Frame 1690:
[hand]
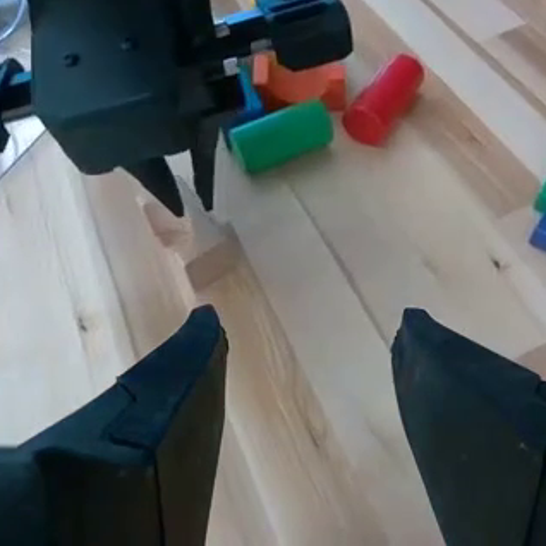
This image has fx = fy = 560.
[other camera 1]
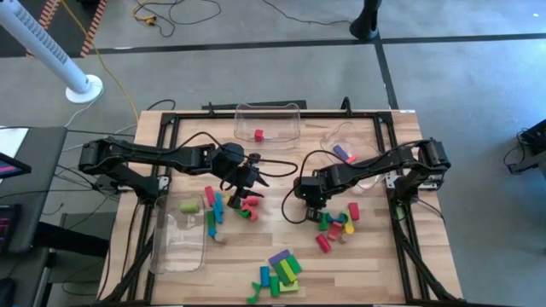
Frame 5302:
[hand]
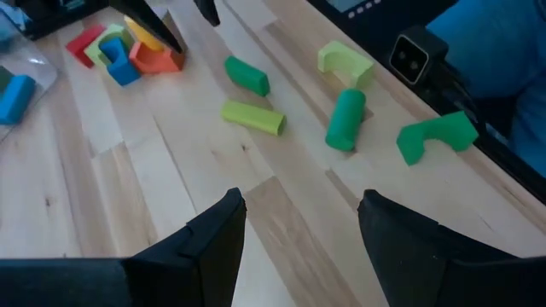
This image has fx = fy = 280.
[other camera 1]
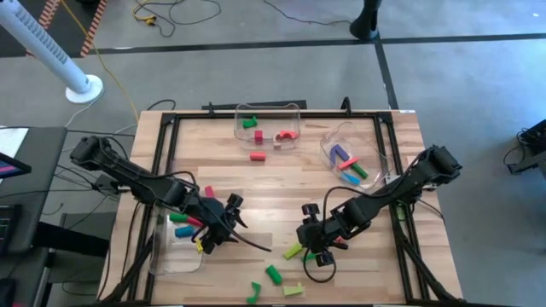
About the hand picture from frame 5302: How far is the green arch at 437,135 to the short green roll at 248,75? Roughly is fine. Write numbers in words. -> Twenty-one centimetres
